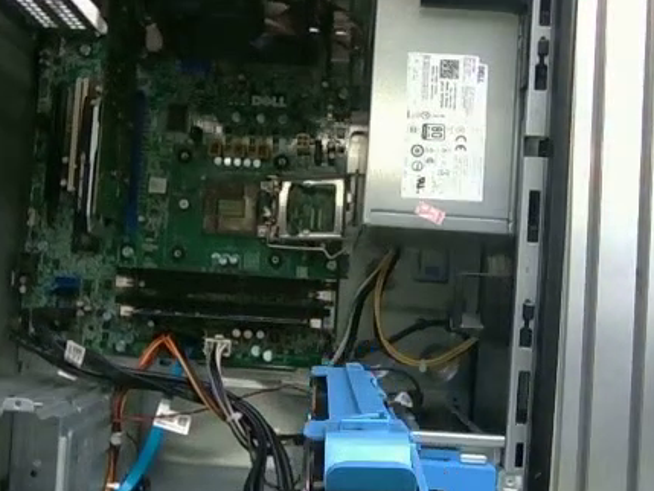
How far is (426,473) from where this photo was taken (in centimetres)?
29.5

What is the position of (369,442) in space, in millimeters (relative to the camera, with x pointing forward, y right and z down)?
(128, 9, 42)

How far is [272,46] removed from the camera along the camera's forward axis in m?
0.406

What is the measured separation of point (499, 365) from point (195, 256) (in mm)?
238

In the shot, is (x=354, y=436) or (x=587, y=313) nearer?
(x=354, y=436)

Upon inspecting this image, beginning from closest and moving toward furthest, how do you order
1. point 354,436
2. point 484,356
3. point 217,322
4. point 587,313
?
point 354,436 → point 484,356 → point 217,322 → point 587,313

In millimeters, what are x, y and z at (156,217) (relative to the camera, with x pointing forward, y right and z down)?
(462, -130, -21)

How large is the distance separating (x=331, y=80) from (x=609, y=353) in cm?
30.3

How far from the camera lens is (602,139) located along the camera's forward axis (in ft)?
1.601

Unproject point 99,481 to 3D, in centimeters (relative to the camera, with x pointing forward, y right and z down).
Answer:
(37.8, -14.7, 15.2)

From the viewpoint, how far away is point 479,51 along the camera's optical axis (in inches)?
12.88

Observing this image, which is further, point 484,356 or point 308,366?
point 308,366

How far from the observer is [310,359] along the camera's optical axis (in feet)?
1.482

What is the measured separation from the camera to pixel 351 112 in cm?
47.1

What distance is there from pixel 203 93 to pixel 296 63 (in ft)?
0.271

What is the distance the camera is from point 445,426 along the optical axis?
352mm

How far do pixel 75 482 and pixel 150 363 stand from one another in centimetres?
9.7

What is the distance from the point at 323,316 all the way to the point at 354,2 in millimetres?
210

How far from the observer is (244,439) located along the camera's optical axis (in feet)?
1.280

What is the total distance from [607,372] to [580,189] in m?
0.146

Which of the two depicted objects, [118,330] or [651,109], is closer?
[118,330]

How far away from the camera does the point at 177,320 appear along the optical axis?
44.6cm

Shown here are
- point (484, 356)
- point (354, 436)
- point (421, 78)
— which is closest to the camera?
point (354, 436)
